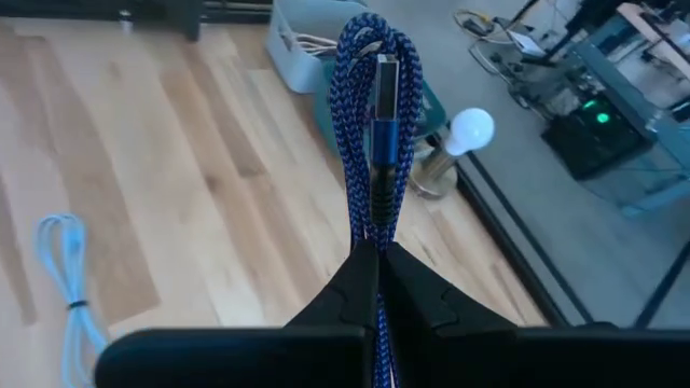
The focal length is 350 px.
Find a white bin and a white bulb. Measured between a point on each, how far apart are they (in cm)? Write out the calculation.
White bin: at (317, 17), depth ≈ 60.1 cm
White bulb: at (470, 136), depth ≈ 49.1 cm
Gap in the image plane ≈ 31.5 cm
Depth gap = 60.1 - 49.1 = 11.0 cm
Distance = √(gap in the image plane² + depth gap²) = √(31.5² + 11.0²) = 33.4 cm
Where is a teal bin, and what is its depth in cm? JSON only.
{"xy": [432, 120], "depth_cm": 55.2}
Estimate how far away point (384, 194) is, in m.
0.10
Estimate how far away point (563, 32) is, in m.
2.87
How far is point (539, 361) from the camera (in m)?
0.04
